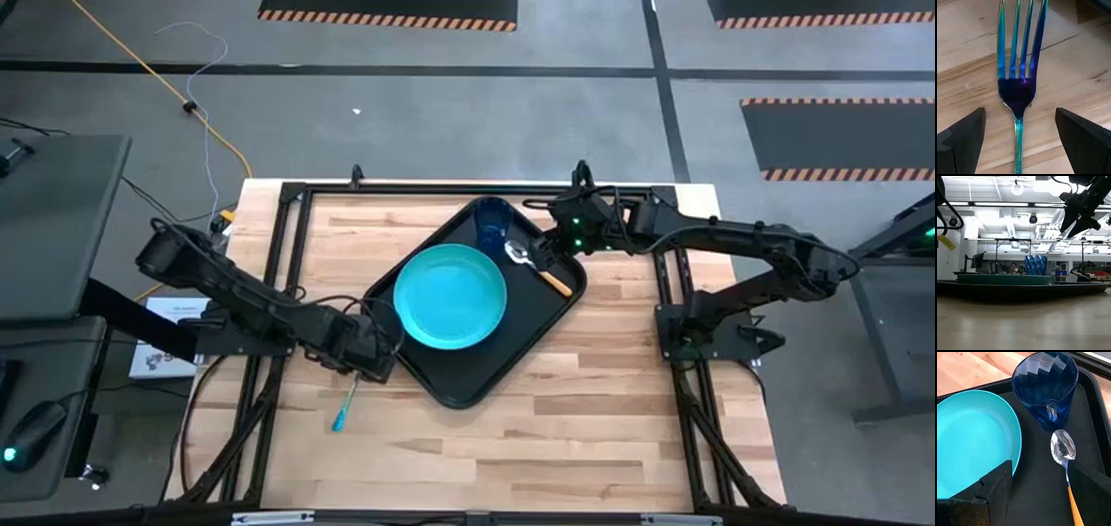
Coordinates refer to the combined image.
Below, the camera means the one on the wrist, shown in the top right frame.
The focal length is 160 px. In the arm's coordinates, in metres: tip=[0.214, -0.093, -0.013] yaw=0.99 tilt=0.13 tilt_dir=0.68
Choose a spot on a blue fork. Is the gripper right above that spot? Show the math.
Blue fork: at (1017, 90)
Spot straight below the gripper: (1022, 115)
Error right in the picture ~ -0.005 m
Error up in the picture ~ 0.022 m
Picture right, in the arm's axes = (cos(yaw), sin(yaw)) = (cos(0.99), sin(0.99)) = (0.549, 0.836)
Picture up, in the arm's axes = (-sin(yaw), cos(yaw)) = (-0.836, 0.549)
Move = error right * picture right + error up * picture up = -0.005 * (0.549, 0.836) + 0.022 * (-0.836, 0.549) = (-0.021, 0.008) m
Target = tip + move = (0.214, -0.093) + (-0.021, 0.008) = (0.193, -0.085) m
Distance to move = sqrt((-0.021)**2 + 0.008**2) = 0.022 m
Lined up (within 0.02 m)? 0.022 >= 0.02, so no
